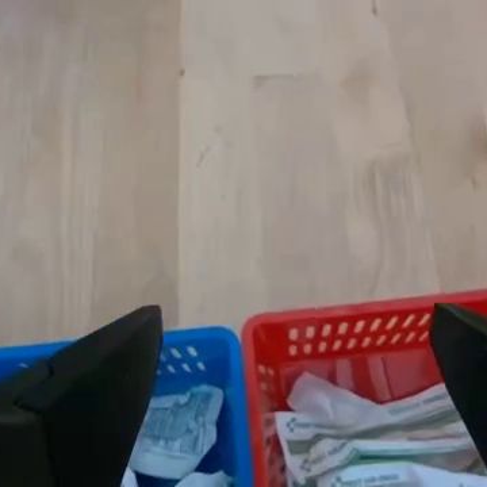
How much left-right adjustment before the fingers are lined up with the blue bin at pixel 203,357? left by 3.2 cm
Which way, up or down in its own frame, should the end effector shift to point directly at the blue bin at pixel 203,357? down
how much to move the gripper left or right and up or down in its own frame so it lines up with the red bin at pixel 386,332 right by 5.0 cm / down by 4.9 cm
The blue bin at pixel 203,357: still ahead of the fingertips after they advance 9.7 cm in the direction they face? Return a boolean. false
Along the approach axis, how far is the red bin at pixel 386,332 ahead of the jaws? about 7.4 cm
